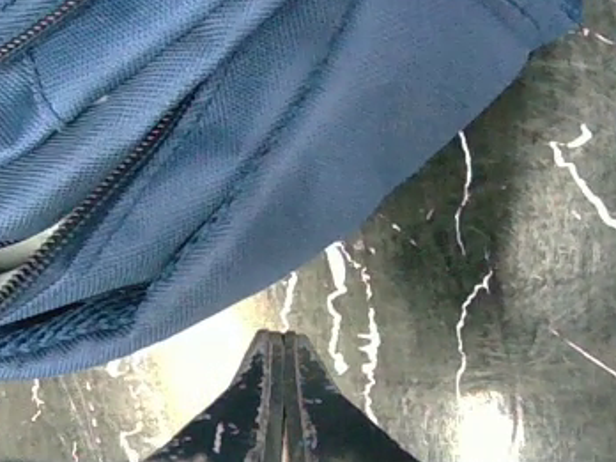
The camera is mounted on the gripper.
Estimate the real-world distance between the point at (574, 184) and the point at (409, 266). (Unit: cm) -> 4.9 centimetres
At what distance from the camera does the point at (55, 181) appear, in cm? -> 13.0 centimetres
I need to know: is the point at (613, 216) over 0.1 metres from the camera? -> yes
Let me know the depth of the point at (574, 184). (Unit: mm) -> 188 millimetres
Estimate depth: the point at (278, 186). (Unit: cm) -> 14.2 centimetres
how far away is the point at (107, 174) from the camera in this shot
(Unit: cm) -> 13.4 centimetres
